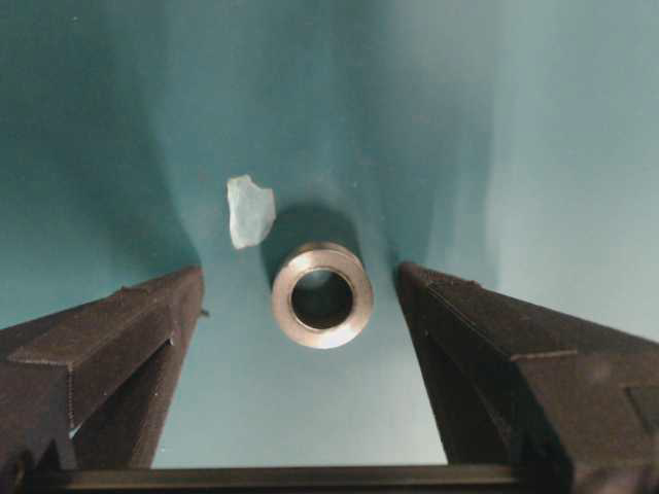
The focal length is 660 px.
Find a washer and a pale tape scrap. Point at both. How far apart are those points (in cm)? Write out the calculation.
Washer: pixel (320, 294), depth ≈ 15.1 cm
Pale tape scrap: pixel (251, 211), depth ≈ 14.4 cm
Difference in the image plane ≈ 2.4 cm
Depth difference = 15.1 − 14.4 = 0.7 cm
Distance = √(difference in the image plane² + depth difference²) = √(2.4² + 0.7²) = 2.5 cm
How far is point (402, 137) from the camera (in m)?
0.142
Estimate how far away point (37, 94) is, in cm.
13.7
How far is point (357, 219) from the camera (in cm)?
14.6
